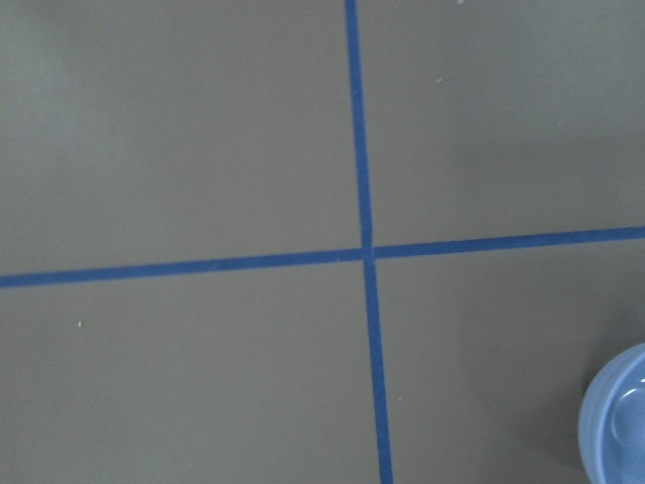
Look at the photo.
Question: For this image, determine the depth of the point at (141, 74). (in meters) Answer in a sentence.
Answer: The camera is separated from the point at (141, 74) by 0.389 meters.

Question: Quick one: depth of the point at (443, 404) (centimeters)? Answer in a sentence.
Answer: The point at (443, 404) sits 36.6 centimeters from the camera.

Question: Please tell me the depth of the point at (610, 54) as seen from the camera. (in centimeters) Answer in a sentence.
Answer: The point at (610, 54) sits 38.7 centimeters from the camera.

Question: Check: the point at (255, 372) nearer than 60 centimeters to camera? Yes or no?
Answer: yes

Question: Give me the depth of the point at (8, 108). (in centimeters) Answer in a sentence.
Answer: The point at (8, 108) appears at a camera distance of 38.8 centimeters.

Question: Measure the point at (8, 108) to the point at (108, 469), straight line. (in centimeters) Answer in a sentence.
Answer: A straight line from the point at (8, 108) to the point at (108, 469) would be 30.5 centimeters long.

